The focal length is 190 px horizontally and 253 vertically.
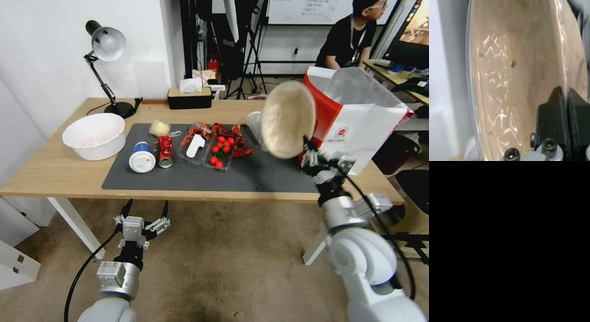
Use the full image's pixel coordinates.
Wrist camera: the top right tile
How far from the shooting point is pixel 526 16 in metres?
0.191

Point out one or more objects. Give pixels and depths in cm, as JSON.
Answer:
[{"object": "bag", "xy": [527, 52], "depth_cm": 19.7}, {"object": "bowl", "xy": [516, 48], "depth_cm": 20.5}]

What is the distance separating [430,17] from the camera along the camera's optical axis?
2.779 ft

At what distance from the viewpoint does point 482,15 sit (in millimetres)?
208

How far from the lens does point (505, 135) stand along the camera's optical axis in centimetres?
20.4

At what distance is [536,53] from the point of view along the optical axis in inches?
7.41

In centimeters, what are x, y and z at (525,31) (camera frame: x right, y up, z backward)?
(1.7, 3.7, -19.5)

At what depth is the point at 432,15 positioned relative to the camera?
84.6 centimetres

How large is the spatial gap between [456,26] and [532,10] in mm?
785

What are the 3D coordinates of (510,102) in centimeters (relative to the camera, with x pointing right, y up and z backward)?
(0.2, -1.8, -20.7)

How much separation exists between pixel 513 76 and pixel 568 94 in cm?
9.2

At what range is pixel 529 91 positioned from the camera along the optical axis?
0.649 feet

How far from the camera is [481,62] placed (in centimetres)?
21.5
